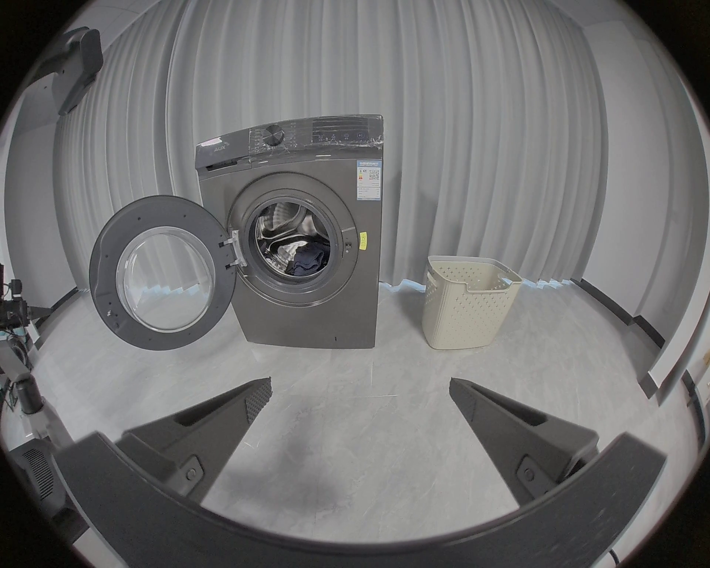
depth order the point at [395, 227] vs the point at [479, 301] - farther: the point at [395, 227]
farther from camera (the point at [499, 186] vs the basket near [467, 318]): the point at [499, 186]
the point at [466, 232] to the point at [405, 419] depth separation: 0.559 m
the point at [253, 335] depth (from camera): 0.785 m
